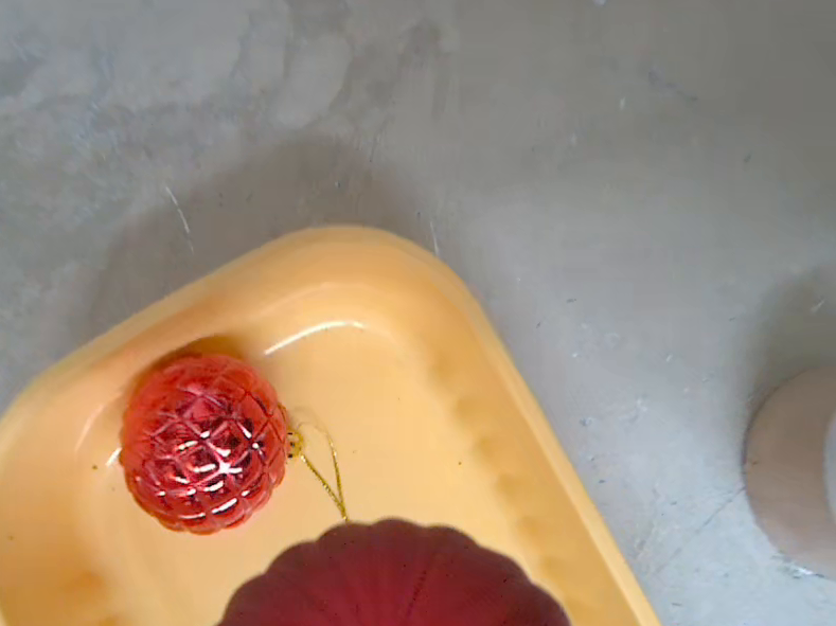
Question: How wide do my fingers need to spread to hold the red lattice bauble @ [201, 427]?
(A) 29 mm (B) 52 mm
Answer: (B) 52 mm

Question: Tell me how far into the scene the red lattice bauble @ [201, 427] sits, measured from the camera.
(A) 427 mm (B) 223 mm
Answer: (B) 223 mm

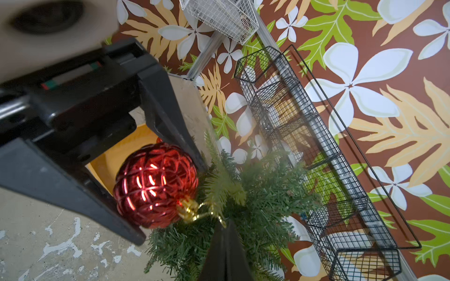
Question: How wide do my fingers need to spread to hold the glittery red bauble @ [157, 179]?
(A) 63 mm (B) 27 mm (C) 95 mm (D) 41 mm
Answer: (D) 41 mm

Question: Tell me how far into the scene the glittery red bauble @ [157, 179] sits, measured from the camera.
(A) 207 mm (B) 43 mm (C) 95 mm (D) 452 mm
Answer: (C) 95 mm

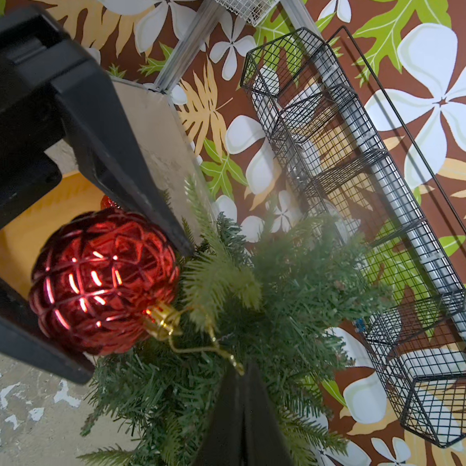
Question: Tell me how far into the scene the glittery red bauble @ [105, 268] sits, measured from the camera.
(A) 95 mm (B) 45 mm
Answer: (A) 95 mm

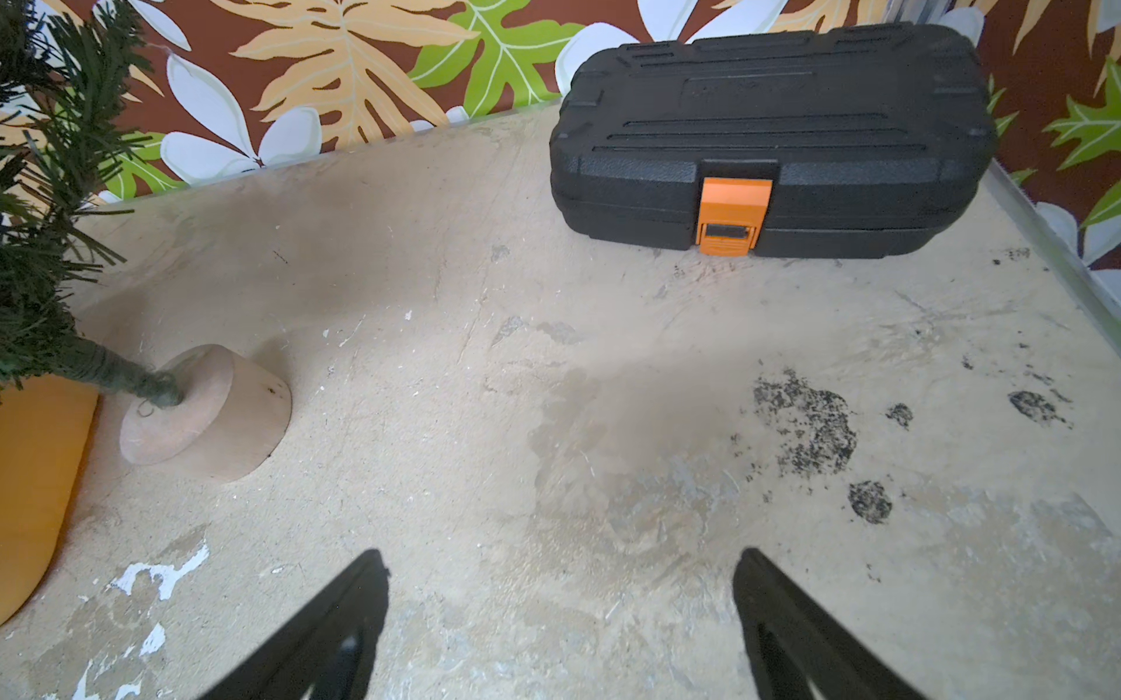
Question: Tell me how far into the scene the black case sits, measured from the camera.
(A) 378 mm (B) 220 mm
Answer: (B) 220 mm

